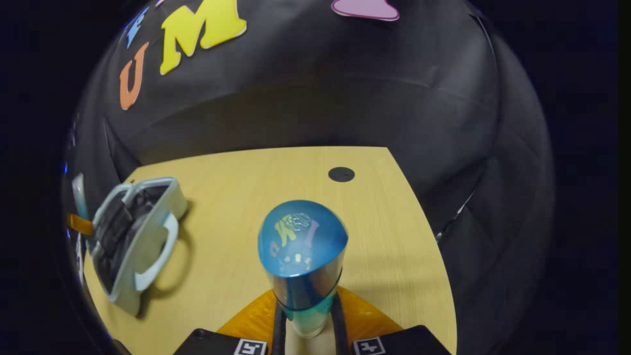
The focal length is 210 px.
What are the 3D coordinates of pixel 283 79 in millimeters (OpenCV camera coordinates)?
(-80, -302, 507)

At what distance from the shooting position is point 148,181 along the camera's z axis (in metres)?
0.390

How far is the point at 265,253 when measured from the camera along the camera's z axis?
7.0 cm

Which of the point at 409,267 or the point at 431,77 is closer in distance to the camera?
the point at 409,267

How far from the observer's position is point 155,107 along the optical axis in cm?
54.1

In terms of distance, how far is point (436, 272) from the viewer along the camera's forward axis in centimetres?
24.4

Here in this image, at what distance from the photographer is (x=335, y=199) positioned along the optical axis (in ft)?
1.321

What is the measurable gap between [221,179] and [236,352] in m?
0.492

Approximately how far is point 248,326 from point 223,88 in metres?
0.628

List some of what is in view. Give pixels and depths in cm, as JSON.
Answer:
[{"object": "suitcase", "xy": [137, 243], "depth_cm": 22.9}, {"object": "blue-green bottle", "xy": [303, 262], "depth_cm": 6.5}]

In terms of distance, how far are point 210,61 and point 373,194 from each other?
0.590m

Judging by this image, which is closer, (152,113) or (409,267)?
(409,267)

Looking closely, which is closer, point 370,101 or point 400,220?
point 400,220

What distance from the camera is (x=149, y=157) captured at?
650 millimetres

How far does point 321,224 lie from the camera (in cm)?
7.5

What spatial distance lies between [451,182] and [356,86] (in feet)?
1.659

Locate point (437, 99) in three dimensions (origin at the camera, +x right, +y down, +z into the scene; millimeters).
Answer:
(349, -273, 503)

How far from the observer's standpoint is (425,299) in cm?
21.1
